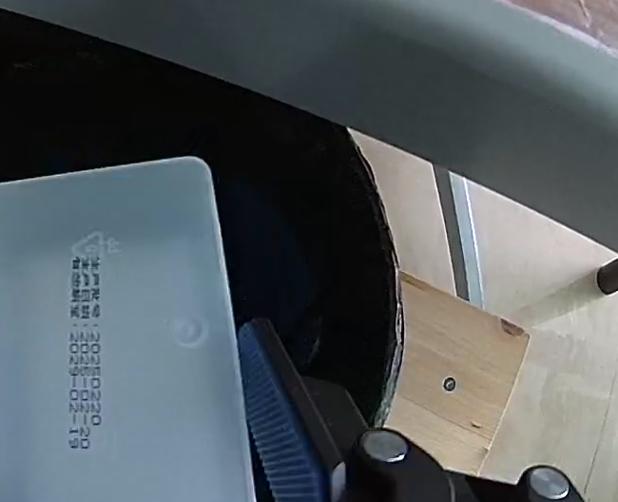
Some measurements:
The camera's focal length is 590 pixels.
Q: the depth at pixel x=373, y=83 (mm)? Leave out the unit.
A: 93
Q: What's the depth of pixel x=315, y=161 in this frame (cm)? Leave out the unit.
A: 16.9
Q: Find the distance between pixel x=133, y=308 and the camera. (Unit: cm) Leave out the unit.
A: 10.3
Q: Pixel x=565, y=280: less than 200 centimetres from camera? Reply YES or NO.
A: YES
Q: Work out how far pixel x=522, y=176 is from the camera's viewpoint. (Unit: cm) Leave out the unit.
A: 9.9
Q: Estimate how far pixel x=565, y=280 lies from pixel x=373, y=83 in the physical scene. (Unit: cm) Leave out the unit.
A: 94.6
